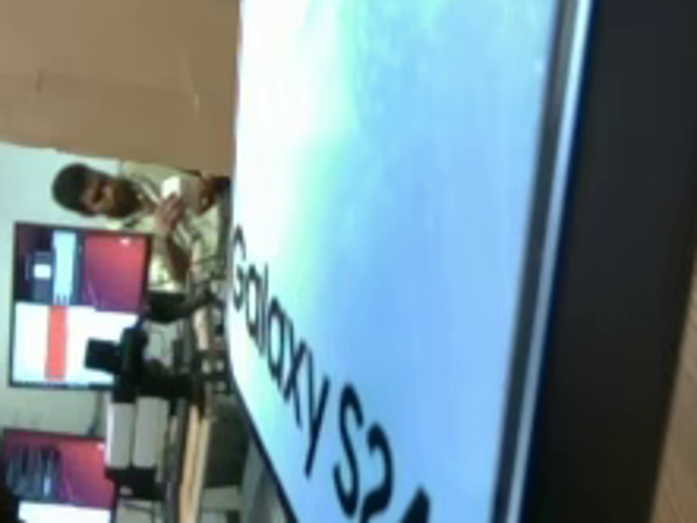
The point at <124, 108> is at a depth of 777 mm.
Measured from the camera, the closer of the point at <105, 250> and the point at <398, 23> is the point at <398, 23>.
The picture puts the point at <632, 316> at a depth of 43 mm.
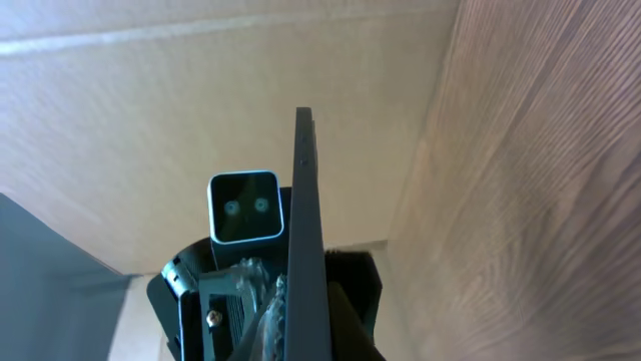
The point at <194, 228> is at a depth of 717 mm.
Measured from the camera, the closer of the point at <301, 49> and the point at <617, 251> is the point at <617, 251>.
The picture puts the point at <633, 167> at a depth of 229 mm.
